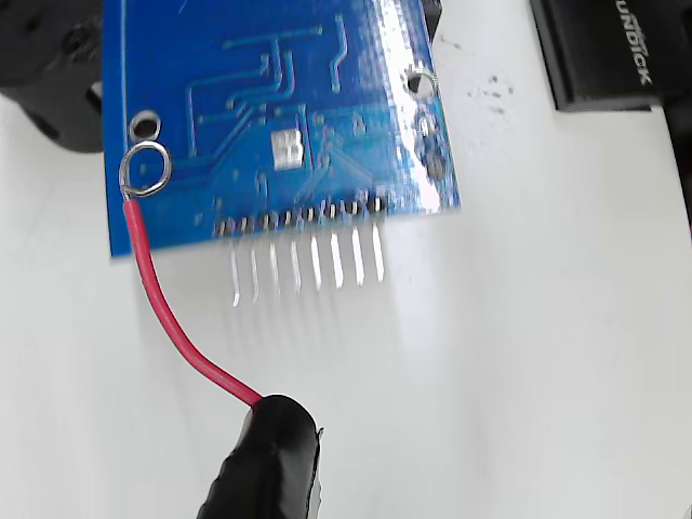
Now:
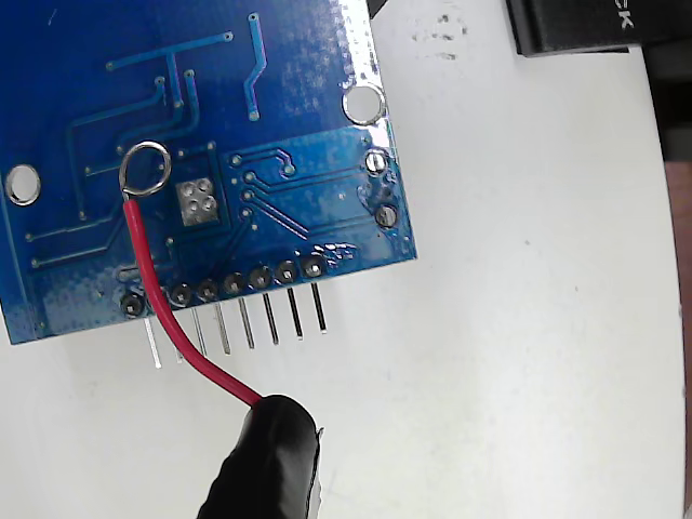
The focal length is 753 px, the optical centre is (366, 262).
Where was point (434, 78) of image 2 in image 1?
[485, 127]
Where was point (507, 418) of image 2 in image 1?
[549, 432]
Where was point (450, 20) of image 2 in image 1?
[498, 81]
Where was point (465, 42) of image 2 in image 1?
[511, 100]
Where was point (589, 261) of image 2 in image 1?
[622, 289]
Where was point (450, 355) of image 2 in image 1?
[497, 368]
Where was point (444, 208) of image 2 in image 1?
[493, 236]
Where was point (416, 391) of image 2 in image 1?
[466, 401]
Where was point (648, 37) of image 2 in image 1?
[665, 90]
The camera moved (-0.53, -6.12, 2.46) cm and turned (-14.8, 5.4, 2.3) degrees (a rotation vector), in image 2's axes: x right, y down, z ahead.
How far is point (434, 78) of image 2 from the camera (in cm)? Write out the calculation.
Same point in image 1: (485, 127)
Lens distortion: too large to triangulate
Depth by eye ≈ 22.6 cm
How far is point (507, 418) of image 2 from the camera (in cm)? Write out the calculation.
Same point in image 1: (549, 432)
Lens distortion: too large to triangulate
Depth by eye ≈ 24.2 cm
